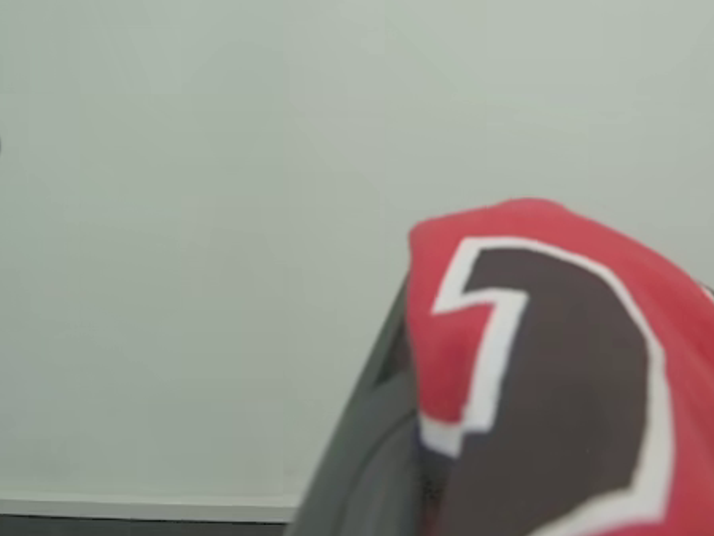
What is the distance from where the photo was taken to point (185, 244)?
77.7cm

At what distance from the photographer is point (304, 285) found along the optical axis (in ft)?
2.466

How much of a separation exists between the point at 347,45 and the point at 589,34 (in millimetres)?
200

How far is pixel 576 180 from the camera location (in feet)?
2.046

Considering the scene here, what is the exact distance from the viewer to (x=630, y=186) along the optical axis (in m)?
0.610

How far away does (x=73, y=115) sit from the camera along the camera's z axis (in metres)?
0.758

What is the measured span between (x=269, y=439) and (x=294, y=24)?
1.402ft

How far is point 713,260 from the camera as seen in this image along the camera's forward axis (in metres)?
0.610

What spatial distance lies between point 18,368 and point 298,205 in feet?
1.309

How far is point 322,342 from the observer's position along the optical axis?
0.773 m

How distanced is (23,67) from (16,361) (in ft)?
1.078

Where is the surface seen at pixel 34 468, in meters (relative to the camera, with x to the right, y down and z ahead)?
(-0.366, 0.228, 0.965)

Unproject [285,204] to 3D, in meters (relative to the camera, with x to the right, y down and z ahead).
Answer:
(-0.065, -0.058, 0.724)

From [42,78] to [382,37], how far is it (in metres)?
0.331

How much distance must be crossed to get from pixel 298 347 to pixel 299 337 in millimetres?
11

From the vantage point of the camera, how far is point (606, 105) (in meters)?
0.592

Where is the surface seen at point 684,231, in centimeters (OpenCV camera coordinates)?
(27.0, -2.9, 61.0)

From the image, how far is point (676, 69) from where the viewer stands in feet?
1.841
